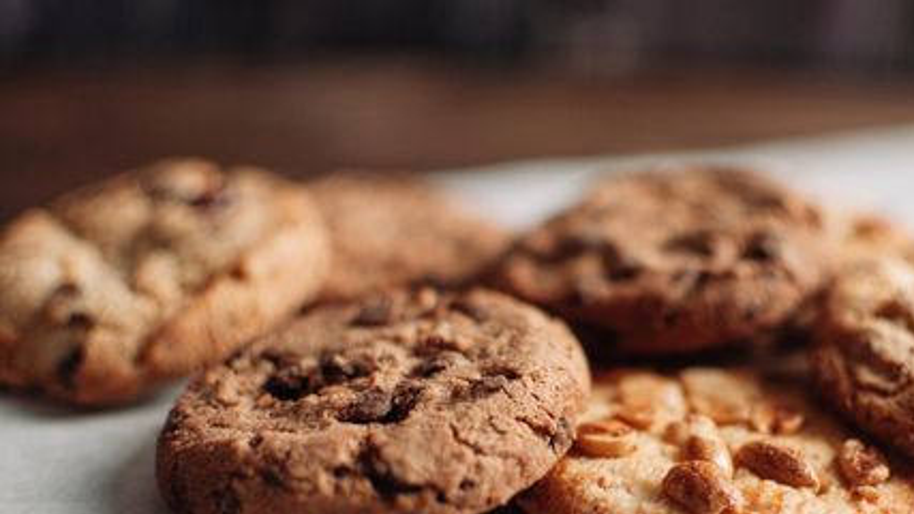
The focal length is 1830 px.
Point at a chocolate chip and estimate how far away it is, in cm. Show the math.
Location: (384, 405)
Opposite edges: (339, 418), (420, 395)
Apparent size = sqrt((420 - 339)**2 + (418 - 395)**2) = 84 px
True size ~ 1.3 cm
Distance from the camera = focal length * true size / apparent size = 1830 * 1.3 / 84 = 28.3 cm
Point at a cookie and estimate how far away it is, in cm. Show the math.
Location: (375, 418)
Opposite edges: (157, 470), (585, 367)
Apparent size = sqrt((585 - 157)**2 + (470 - 367)**2) = 440 px
True size ~ 6.6 cm
Distance from the camera = focal length * true size / apparent size = 1830 * 6.6 / 440 = 27.4 cm
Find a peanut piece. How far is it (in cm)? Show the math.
Location: (778, 463)
Opposite edges: (737, 450), (818, 480)
Apparent size = sqrt((818 - 737)**2 + (480 - 450)**2) = 86 px
True size ~ 1.3 cm
Distance from the camera = focal length * true size / apparent size = 1830 * 1.3 / 86 = 27.7 cm
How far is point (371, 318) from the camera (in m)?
0.305
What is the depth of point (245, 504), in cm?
26.6
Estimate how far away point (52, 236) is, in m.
0.337
